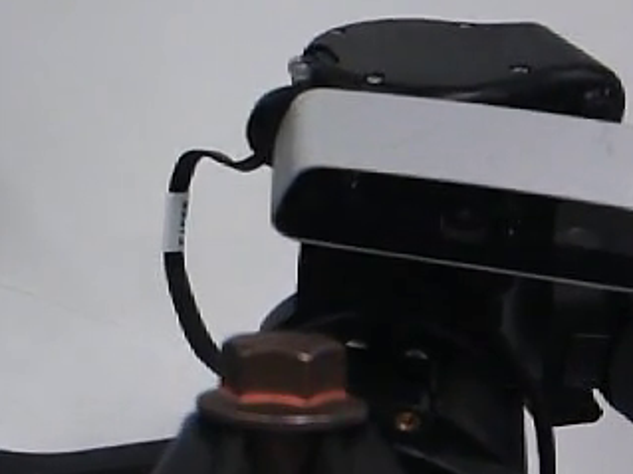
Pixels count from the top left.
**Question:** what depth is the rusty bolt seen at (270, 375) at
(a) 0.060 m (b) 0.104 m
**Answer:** b

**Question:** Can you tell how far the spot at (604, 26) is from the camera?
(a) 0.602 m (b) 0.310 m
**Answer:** a

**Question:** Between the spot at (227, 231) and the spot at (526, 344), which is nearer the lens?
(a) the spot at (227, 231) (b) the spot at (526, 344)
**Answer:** b

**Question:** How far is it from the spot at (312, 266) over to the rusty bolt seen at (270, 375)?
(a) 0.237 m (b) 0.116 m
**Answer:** b

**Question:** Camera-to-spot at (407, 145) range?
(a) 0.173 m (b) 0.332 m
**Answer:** a

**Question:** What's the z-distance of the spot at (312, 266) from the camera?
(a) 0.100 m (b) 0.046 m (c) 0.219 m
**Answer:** c

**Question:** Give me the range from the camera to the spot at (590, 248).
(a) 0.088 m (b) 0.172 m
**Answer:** b

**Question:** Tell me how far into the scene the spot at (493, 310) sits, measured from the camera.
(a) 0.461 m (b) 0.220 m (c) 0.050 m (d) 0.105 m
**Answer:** b

